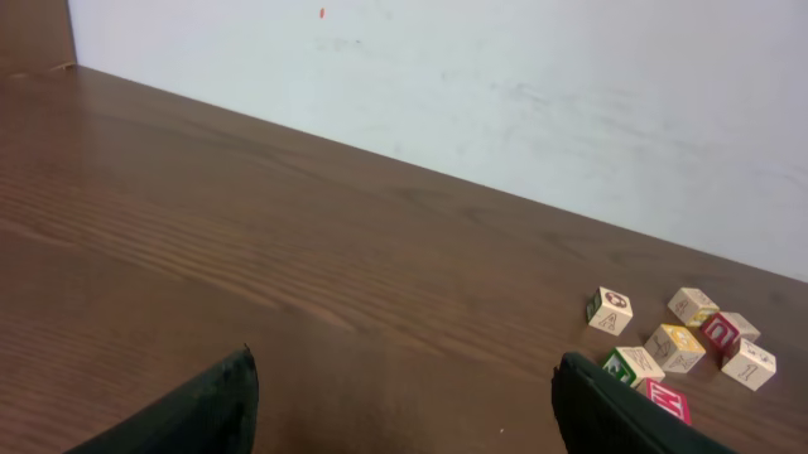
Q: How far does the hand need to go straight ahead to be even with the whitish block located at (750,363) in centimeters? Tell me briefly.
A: 20.9 cm more.
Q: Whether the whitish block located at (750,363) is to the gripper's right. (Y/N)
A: Y
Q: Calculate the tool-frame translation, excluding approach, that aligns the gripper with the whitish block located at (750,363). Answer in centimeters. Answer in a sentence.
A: The gripper should go 31.5 cm to the right and 20.4 cm down.
